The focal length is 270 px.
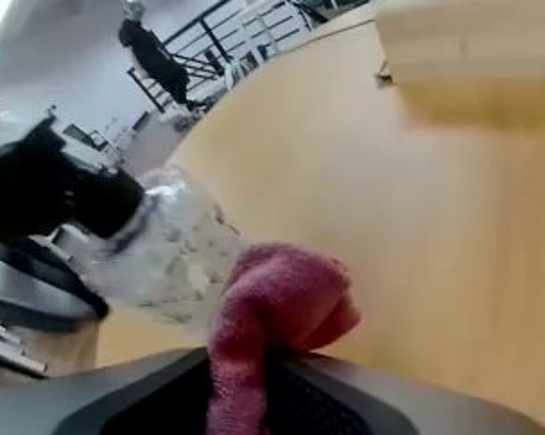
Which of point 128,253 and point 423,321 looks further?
point 423,321

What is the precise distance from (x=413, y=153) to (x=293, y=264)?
0.165m

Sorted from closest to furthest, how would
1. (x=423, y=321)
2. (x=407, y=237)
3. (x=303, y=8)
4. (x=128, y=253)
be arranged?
(x=128, y=253), (x=423, y=321), (x=407, y=237), (x=303, y=8)

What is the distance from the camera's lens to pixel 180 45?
3.287 m

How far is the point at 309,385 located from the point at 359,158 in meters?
0.198

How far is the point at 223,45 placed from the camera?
3187 mm

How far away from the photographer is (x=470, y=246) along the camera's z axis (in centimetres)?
14.2

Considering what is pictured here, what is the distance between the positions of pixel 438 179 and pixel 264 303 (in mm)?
159

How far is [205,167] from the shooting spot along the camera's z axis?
366 mm

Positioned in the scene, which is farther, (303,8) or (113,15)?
(113,15)

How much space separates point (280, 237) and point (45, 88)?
5130 millimetres

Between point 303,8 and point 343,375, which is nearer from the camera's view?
point 343,375

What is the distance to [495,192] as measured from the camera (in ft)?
0.497

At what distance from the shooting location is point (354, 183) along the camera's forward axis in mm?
216

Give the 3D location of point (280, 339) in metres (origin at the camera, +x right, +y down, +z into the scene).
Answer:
(0.004, 0.047, 0.099)

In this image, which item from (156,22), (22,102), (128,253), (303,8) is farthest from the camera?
(156,22)

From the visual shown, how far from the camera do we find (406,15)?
0.708ft

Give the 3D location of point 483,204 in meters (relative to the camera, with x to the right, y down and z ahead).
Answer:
(0.135, -0.008, 0.152)

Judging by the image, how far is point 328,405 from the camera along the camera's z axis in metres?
0.068

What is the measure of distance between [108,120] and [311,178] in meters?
4.969

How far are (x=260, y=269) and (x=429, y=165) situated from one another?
0.163 metres

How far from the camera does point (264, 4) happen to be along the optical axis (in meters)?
1.992

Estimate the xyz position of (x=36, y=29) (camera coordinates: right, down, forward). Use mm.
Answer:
(-3783, -3142, 2921)
